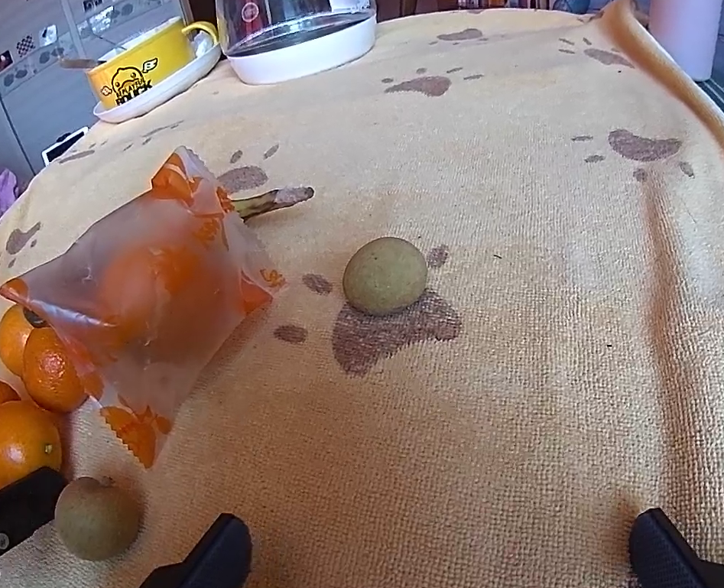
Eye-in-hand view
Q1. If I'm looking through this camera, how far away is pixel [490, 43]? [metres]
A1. About 0.361 metres

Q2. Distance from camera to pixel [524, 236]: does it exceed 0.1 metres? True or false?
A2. True

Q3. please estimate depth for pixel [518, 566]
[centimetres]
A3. About 9.3 centimetres

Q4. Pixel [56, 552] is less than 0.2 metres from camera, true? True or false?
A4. True

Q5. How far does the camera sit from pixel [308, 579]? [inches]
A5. About 4.1 inches

